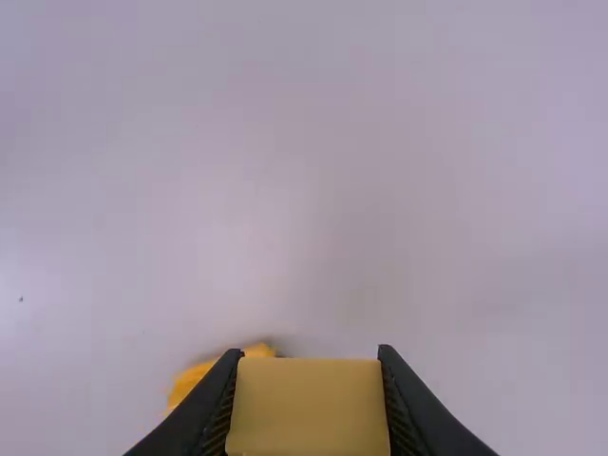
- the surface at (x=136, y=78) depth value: 208 mm
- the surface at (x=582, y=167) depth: 197 mm
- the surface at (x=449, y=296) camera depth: 200 mm
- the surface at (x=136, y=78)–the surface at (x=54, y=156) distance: 64 mm
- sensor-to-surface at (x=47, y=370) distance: 210 mm
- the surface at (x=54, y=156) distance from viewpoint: 210 mm
